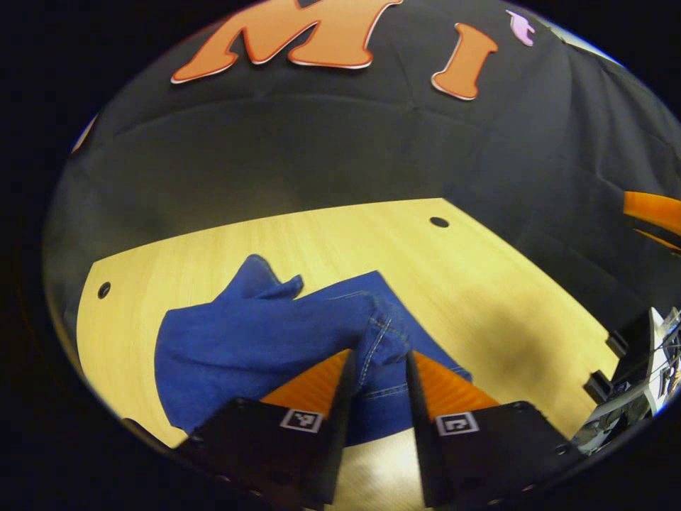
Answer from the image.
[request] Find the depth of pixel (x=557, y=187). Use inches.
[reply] 17.7
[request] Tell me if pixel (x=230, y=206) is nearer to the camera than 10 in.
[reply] no
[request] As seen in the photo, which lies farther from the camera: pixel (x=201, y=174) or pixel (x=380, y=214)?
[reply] pixel (x=380, y=214)
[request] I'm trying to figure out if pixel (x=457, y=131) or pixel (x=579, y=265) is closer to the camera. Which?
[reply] pixel (x=457, y=131)
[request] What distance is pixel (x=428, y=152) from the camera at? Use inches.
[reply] 17.0
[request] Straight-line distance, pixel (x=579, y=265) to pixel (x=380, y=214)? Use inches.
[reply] 28.9
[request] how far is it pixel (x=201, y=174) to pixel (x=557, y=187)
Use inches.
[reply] 38.7
